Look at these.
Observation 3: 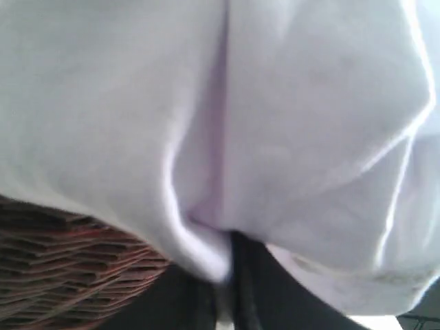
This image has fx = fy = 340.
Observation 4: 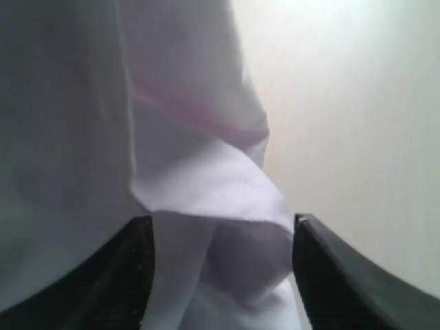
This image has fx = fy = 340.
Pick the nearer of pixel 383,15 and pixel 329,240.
Pixel 329,240.
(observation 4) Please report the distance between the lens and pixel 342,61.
22.6 cm.
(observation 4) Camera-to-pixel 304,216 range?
11.3 cm.
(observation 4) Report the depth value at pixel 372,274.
7.8 cm.
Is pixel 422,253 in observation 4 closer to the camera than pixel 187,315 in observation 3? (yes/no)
No.
